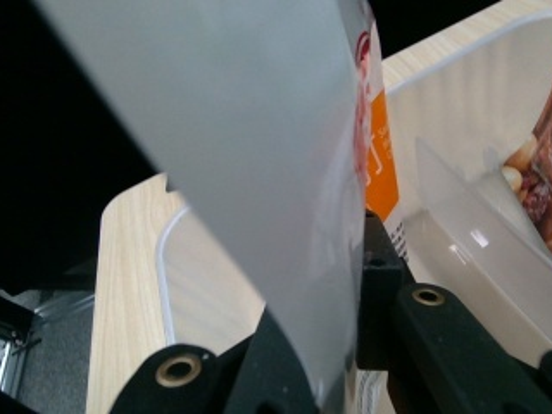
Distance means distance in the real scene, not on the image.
The distance of pixel x=497, y=199 from pixel x=85, y=202 is about 0.979 m.
Of pixel x=85, y=202 and pixel x=497, y=199, the one farther from the camera is pixel x=85, y=202.
The scene depth at pixel x=437, y=237 is 0.229 m.
From the camera's viewpoint, the farther of pixel x=378, y=295 and pixel x=540, y=50 is pixel x=540, y=50.
The depth of pixel x=464, y=297 is 0.202 m.
Pixel x=26, y=209 lies at roughly 0.961 m from the camera.
The actual distance between pixel x=26, y=209 and pixel x=540, y=50 is close to 1.081 m.
